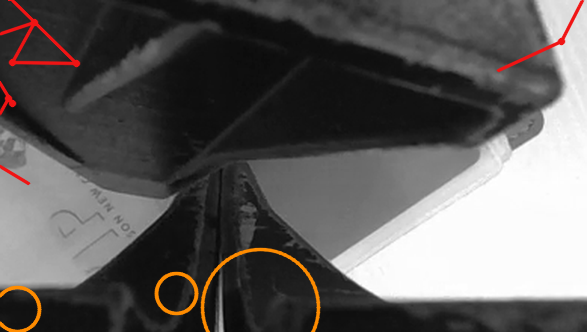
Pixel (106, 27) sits 5.9 cm from the camera.
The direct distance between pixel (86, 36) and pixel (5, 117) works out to 2.3 cm.
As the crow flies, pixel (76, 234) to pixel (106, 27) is 10.4 cm.
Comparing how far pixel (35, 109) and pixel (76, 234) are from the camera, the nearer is pixel (35, 109).
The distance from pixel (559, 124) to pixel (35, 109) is 14.1 cm.
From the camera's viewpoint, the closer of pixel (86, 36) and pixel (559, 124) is pixel (86, 36).
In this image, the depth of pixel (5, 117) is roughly 7.7 cm.
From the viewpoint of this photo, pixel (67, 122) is 8.0 cm away.
